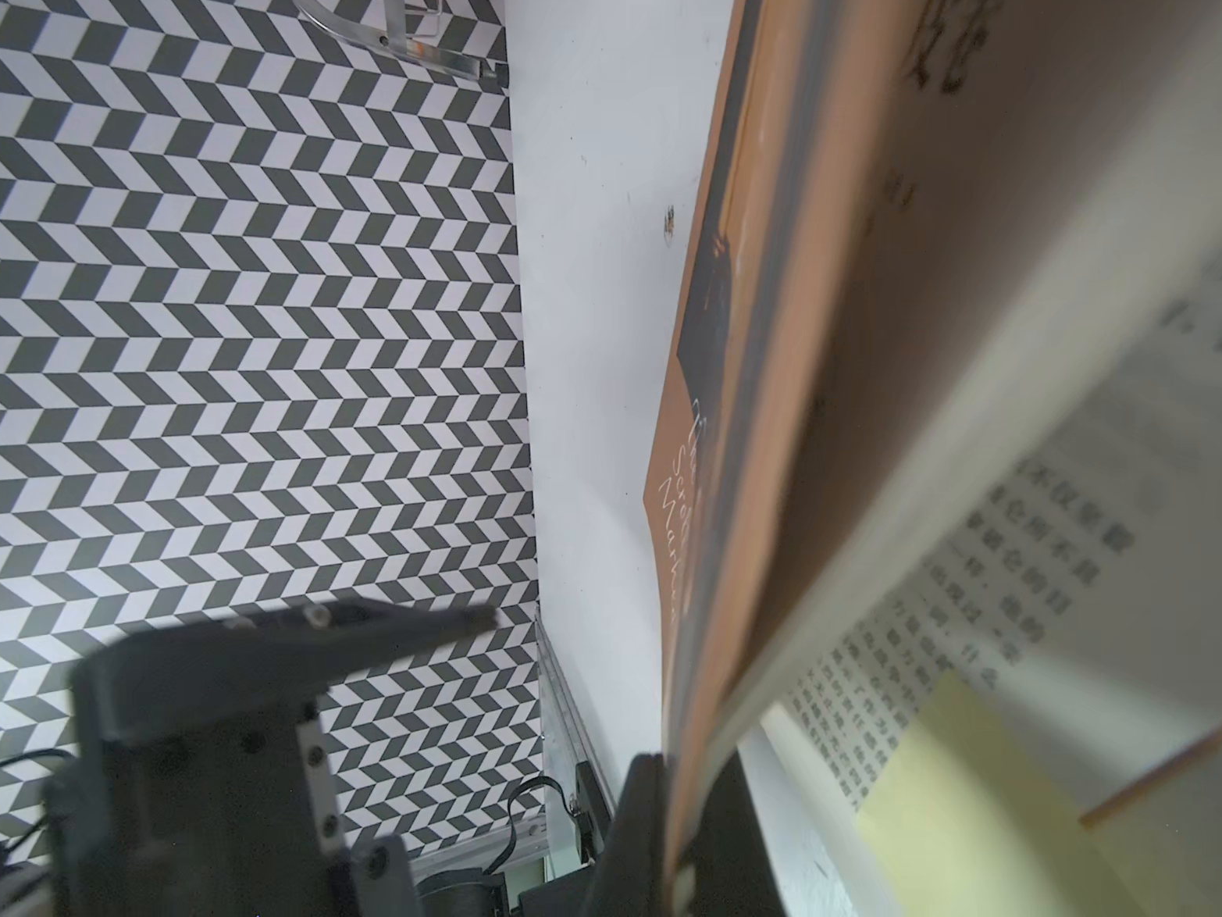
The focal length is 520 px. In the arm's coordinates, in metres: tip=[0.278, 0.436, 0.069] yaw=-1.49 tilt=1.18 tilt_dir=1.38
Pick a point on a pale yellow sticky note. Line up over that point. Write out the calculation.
Pale yellow sticky note: at (963, 783)
Spot straight below the gripper: (876, 683)
Offset right in the picture ≈ 0.023 m
Offset up in the picture ≈ -0.007 m
Picture right, in the arm's axes = (cos(yaw), sin(yaw)) = (cos(-1.49), sin(-1.49)) = (0.081, -0.997)
Picture up, in the arm's axes = (-sin(yaw), cos(yaw)) = (0.997, 0.081)
Move = offset right × picture right + offset up × picture up = 0.023 × (0.081, -0.997) + (-0.007) × (0.997, 0.081) = (-0.005, -0.023) m
Goal = tip + move = (0.278, 0.436) + (-0.005, -0.023) = (0.273, 0.413) m
Distance to move = √((-0.005)² + (-0.023)²) = 0.024 m
Lined up to begin with (within 0.02 m)? 0.024 ≥ 0.02, so no
